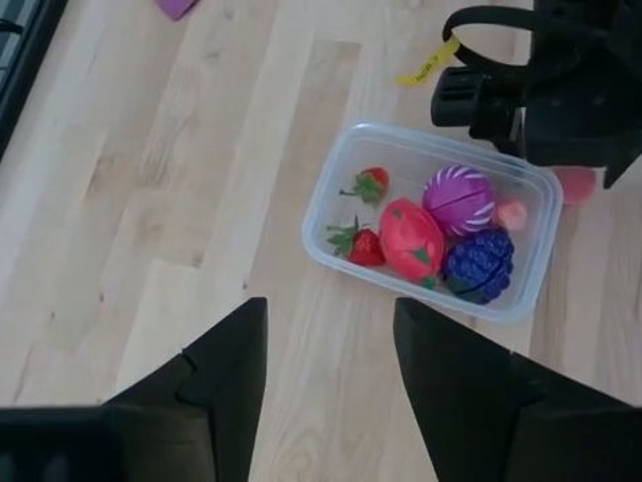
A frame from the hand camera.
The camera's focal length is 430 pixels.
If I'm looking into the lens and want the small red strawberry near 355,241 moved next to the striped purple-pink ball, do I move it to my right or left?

left

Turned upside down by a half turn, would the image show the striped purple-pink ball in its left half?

yes

